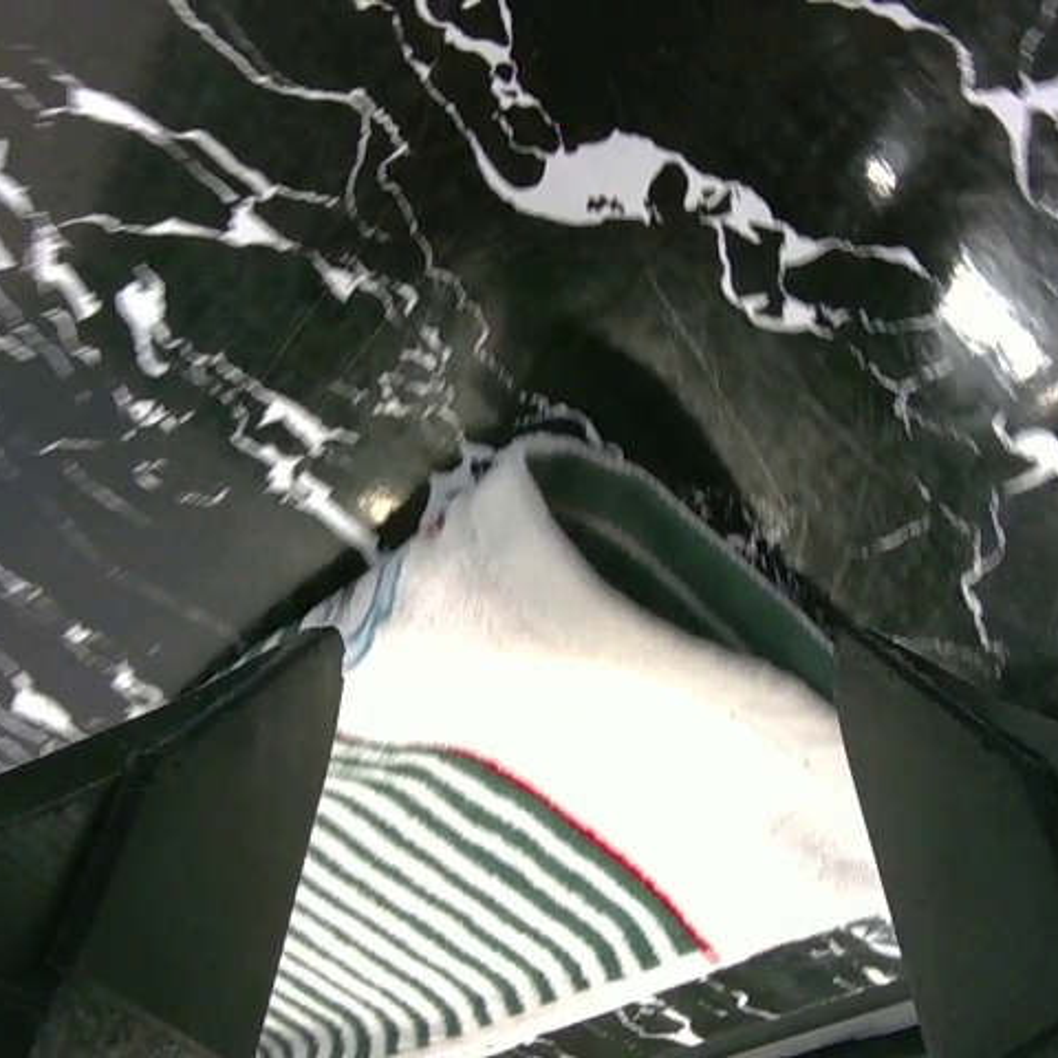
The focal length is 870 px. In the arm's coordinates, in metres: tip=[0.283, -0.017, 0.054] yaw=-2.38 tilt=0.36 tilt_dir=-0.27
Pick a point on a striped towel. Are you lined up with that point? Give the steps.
Striped towel: pixel (589, 805)
Spot straight below the gripper: (627, 515)
Error right in the picture ~ -0.008 m
Error up in the picture ~ -0.088 m
Picture right, in the arm's axes = (cos(yaw), sin(yaw)) = (cos(-2.38), sin(-2.38)) = (-0.724, -0.690)
Picture up, in the arm's axes = (-sin(yaw), cos(yaw)) = (0.690, -0.724)
Move = error right * picture right + error up * picture up = -0.008 * (-0.724, -0.690) + (-0.088) * (0.690, -0.724) = (-0.055, 0.069) m
Goal = tip + move = (0.283, -0.017) + (-0.055, 0.069) = (0.228, 0.052) m
Length of the move = sqrt((-0.055)**2 + 0.069**2) = 0.088 m
Lined up (within 0.02 m)? 0.088 >= 0.02, so no
